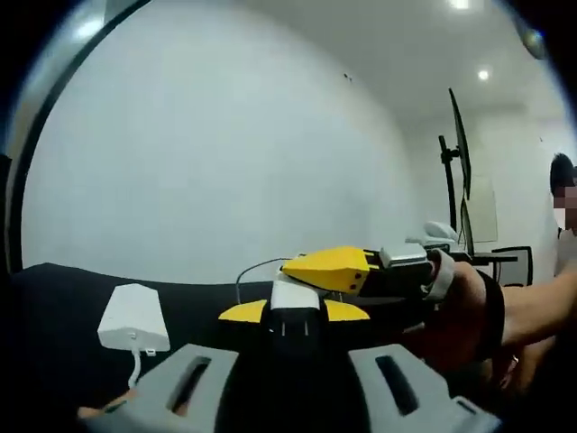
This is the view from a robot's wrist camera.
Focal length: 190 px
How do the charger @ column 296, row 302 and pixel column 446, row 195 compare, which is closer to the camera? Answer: charger @ column 296, row 302
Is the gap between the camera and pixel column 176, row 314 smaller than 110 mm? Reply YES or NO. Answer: NO
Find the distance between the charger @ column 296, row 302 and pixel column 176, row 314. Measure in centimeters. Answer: 31.2
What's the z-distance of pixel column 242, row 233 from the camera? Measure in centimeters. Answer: 66.5
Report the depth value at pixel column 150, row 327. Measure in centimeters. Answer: 15.9
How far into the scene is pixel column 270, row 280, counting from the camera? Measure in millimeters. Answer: 715
